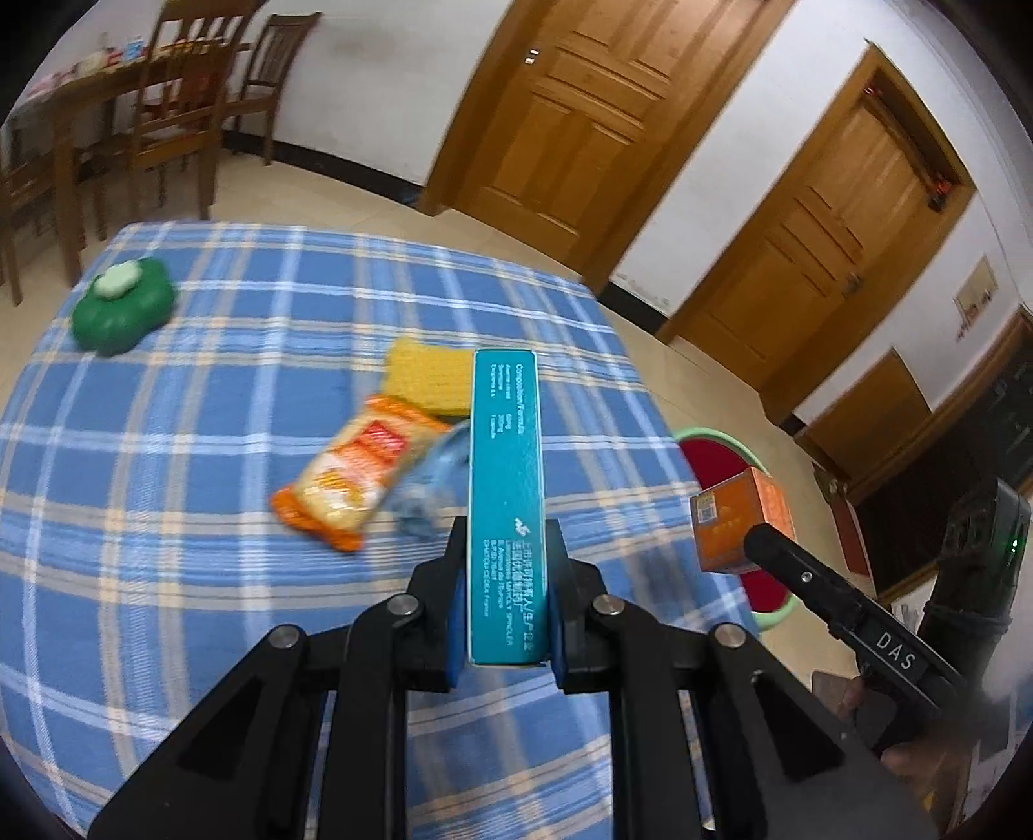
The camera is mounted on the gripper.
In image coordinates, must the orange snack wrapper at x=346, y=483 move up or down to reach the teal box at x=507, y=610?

down

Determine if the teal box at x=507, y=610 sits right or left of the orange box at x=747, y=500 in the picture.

left

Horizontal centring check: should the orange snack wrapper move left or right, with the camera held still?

right

